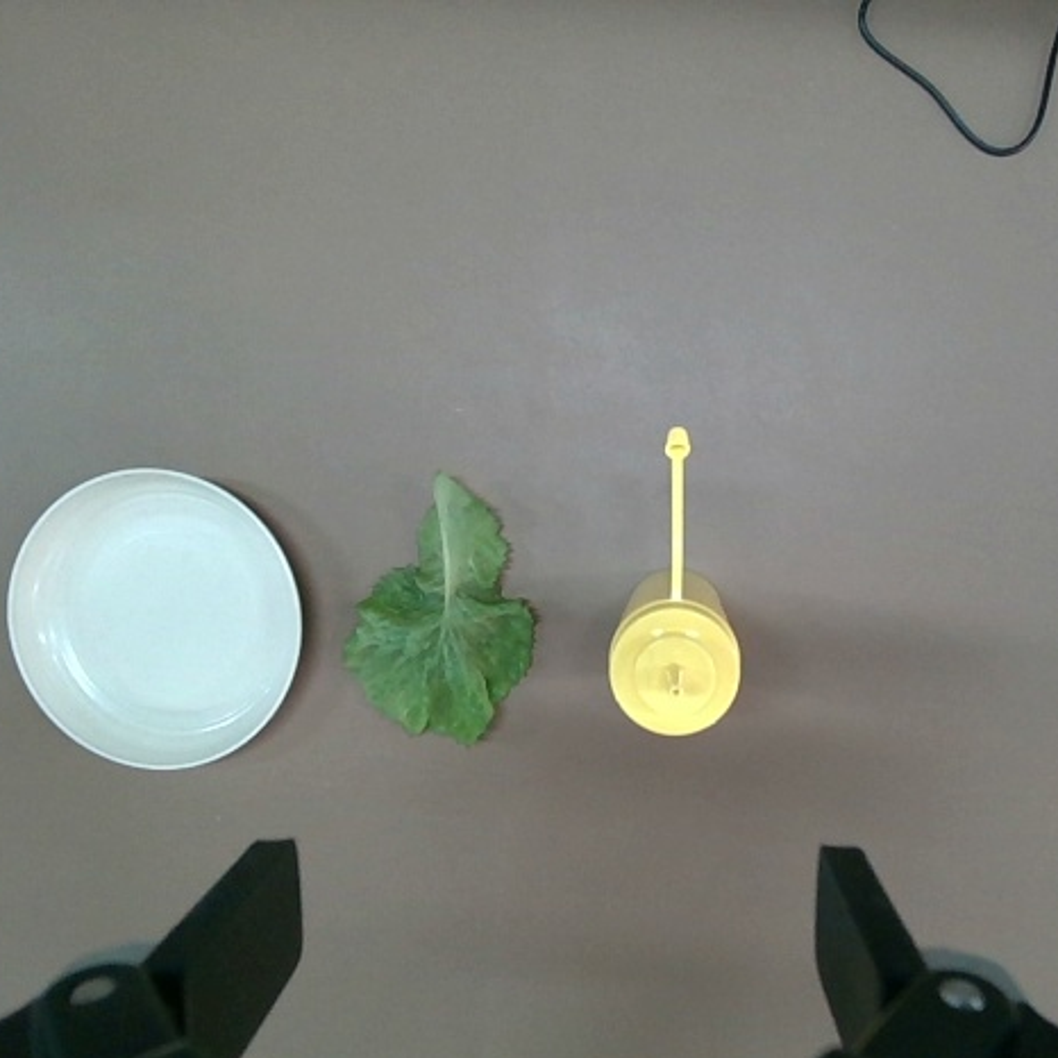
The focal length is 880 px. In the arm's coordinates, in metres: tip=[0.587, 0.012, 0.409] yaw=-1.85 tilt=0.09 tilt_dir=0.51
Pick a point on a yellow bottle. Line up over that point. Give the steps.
Yellow bottle: at (673, 648)
Where the gripper would land: (631, 647)
Error right in the picture ≈ 0.019 m
Error up in the picture ≈ 0.000 m
Picture right, in the arm's axes = (cos(yaw), sin(yaw)) = (cos(-1.85), sin(-1.85)) = (-0.276, -0.961)
Picture up, in the arm's axes = (-sin(yaw), cos(yaw)) = (0.961, -0.276)
Move = error right × picture right + error up × picture up = 0.019 × (-0.276, -0.961) + 0.000 × (0.961, -0.276) = (-0.005, -0.018) m
New position = tip + move = (0.587, 0.012) + (-0.005, -0.018) = (0.582, -0.006) m
Distance to move = √((-0.005)² + (-0.018)²) = 0.019 m
Lined up before the move (within 0.02 m)? 0.019 < 0.02, so yes
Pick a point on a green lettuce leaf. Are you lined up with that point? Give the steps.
Green lettuce leaf: at (441, 645)
Where the gripper would land: (631, 647)
Error right in the picture ≈ -0.130 m
Error up in the picture ≈ -0.024 m
Picture right, in the arm's axes = (cos(yaw), sin(yaw)) = (cos(-1.85), sin(-1.85)) = (-0.276, -0.961)
Picture up, in the arm's axes = (-sin(yaw), cos(yaw)) = (0.961, -0.276)
Move = error right × picture right + error up × picture up = -0.130 × (-0.276, -0.961) + (-0.024) × (0.961, -0.276) = (0.013, 0.132) m
New position = tip + move = (0.587, 0.012) + (0.013, 0.132) = (0.600, 0.144) m
Distance to move = √(0.013² + 0.132²) = 0.133 m
Lined up (within 0.02 m)? 0.133 ≥ 0.02, so no
